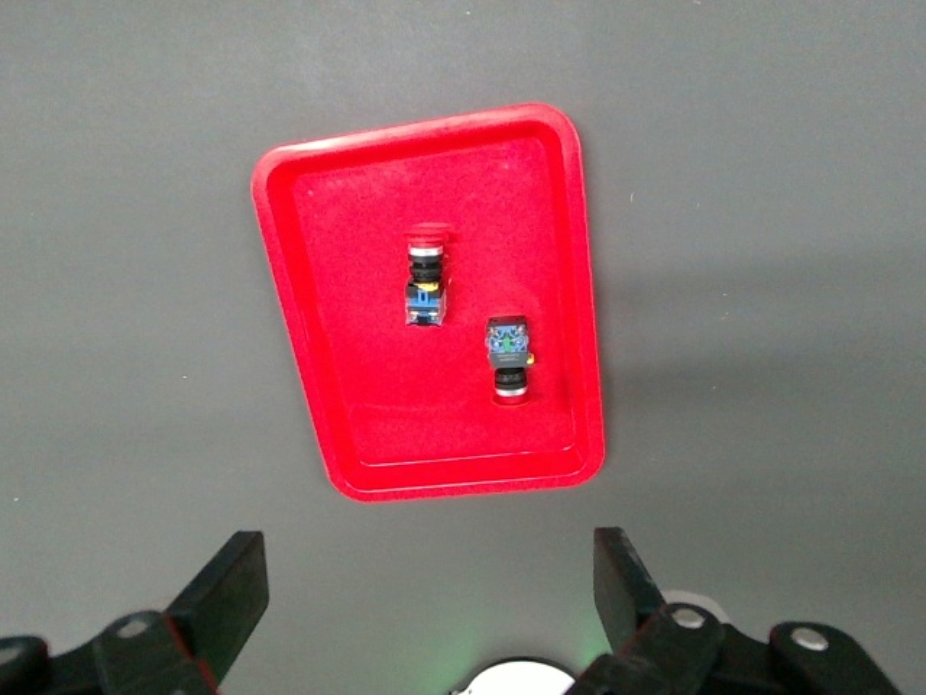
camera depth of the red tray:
54 cm
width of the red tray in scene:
26 cm
